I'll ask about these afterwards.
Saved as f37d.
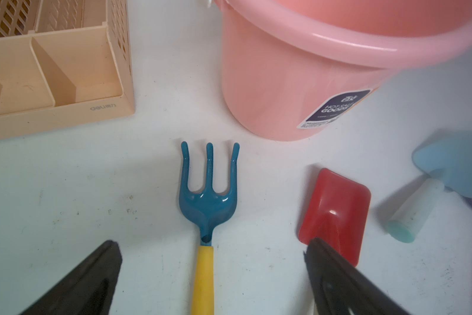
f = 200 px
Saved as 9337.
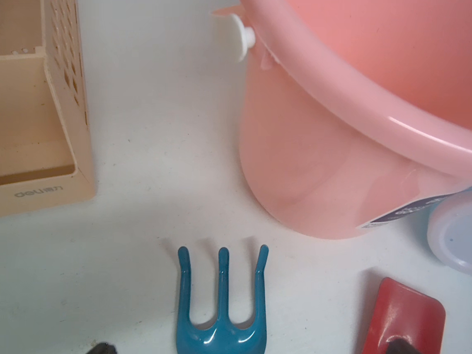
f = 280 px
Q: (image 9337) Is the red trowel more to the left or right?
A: Right
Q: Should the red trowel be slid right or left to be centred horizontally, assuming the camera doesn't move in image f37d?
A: Left
